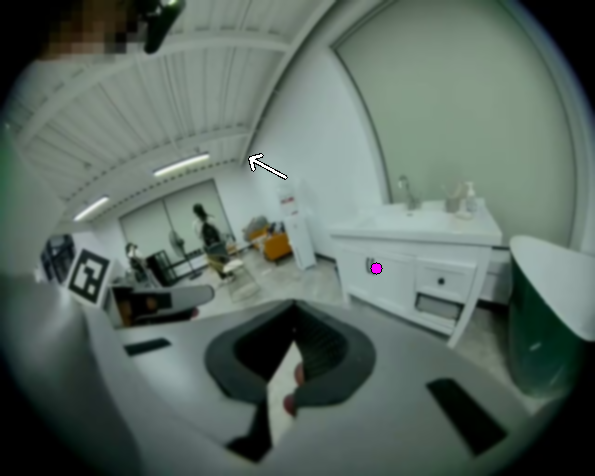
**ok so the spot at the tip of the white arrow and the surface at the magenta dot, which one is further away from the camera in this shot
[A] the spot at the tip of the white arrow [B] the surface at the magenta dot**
A

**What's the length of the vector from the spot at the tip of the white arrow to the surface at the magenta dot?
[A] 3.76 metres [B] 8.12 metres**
A

